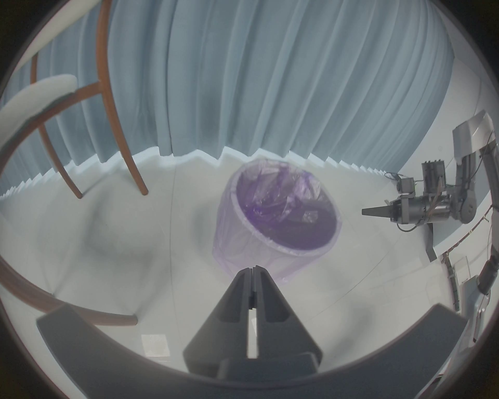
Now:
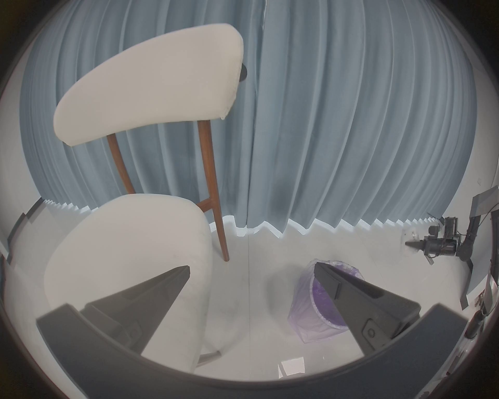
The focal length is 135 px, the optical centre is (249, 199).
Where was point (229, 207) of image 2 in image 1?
[153, 135]
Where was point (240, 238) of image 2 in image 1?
[164, 169]
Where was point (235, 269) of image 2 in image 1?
[155, 202]
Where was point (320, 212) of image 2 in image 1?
[265, 140]
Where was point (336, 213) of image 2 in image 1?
[283, 139]
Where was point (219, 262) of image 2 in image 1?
[136, 197]
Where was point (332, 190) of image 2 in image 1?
[276, 110]
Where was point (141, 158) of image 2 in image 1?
out of view
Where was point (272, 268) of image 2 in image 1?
[202, 198]
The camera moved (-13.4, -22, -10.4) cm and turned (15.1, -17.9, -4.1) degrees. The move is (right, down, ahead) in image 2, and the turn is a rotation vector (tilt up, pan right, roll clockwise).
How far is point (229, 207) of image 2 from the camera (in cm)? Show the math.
Same point in image 1: (153, 135)
Lens distortion: too large to triangulate
Estimated depth: about 80.1 cm
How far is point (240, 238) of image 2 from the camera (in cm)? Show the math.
Same point in image 1: (164, 169)
Lens distortion: too large to triangulate
Estimated depth: about 75.5 cm
